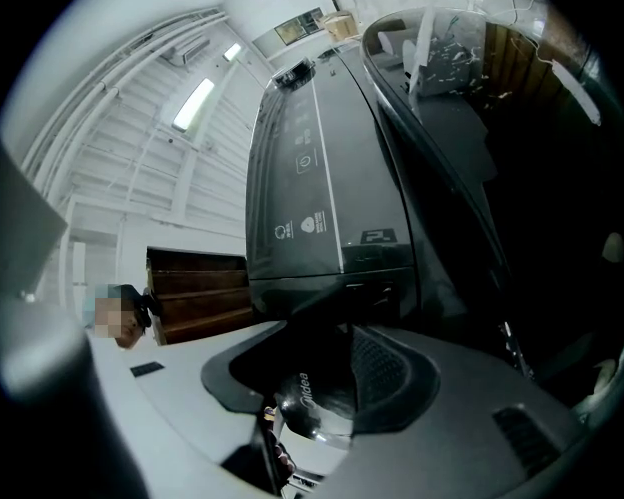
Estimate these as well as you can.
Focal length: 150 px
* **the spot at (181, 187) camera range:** 130 cm
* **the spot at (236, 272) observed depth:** 183 cm
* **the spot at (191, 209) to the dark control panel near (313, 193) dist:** 211 cm
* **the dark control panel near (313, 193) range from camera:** 12 cm
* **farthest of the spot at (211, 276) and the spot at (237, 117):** The spot at (237, 117)
